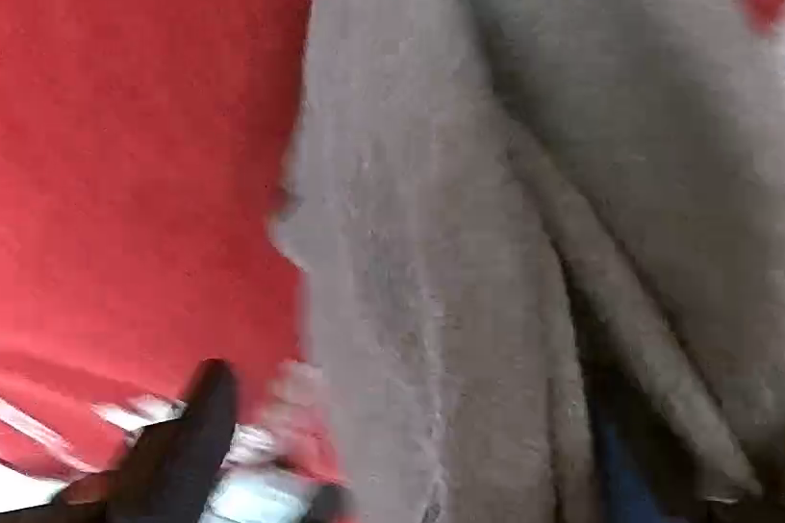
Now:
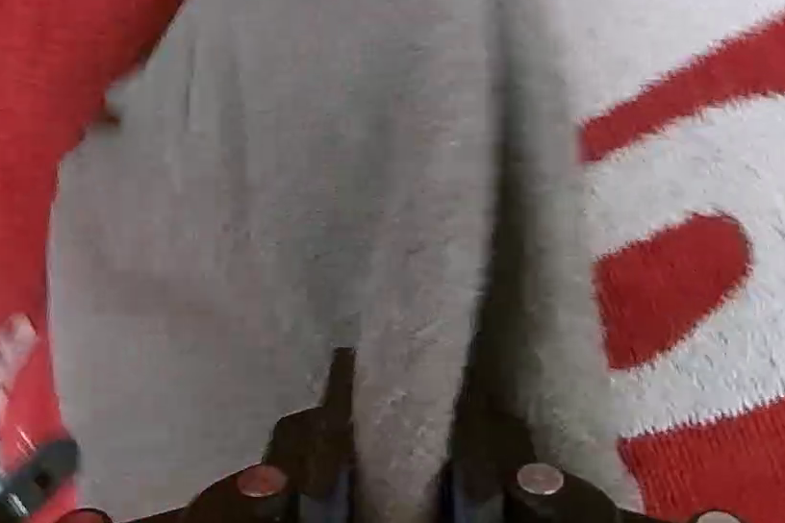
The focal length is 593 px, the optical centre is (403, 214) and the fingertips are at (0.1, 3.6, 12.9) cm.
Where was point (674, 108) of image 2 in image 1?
out of view
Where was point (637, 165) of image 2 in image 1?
out of view
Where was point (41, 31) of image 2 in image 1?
[192, 112]
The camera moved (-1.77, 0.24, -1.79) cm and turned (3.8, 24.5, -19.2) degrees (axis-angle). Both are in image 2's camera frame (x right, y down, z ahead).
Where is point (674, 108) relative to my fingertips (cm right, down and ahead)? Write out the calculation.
In image 1: out of view, so can't triangulate
Depth ≈ 11.3 cm
Right of the camera ≈ 5.7 cm
Down from the camera ≈ -2.2 cm
From the fingertips = (right, down, depth) - fingertips = (5.7, -2.2, 11.3) - (0.1, 3.6, 12.9) = (5.6, -5.8, -1.6) cm
Is that point where the fingertips would close? no
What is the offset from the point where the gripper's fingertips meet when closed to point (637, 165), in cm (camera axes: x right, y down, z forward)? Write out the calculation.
In image 1: out of view, so can't triangulate
Depth ≈ 11.6 cm
Right of the camera ≈ 4.9 cm
Down from the camera ≈ -1.0 cm
From the fingertips = (right, down, depth) - fingertips = (4.9, -1.0, 11.6) - (0.1, 3.6, 12.9) = (4.8, -4.6, -1.3) cm
Is that point where the fingertips would close? no
